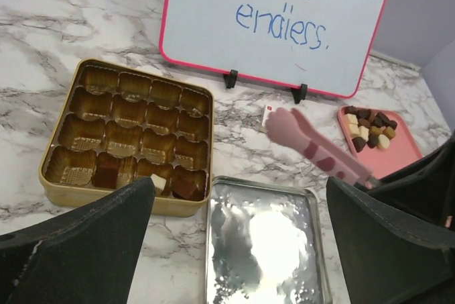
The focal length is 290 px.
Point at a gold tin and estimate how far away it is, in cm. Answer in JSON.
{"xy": [123, 109], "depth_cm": 38.8}
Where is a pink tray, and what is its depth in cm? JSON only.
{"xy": [385, 161], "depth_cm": 62.9}
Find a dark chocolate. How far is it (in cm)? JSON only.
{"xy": [358, 141], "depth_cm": 60.3}
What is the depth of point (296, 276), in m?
0.409
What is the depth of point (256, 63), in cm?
53.0
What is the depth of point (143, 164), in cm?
35.2
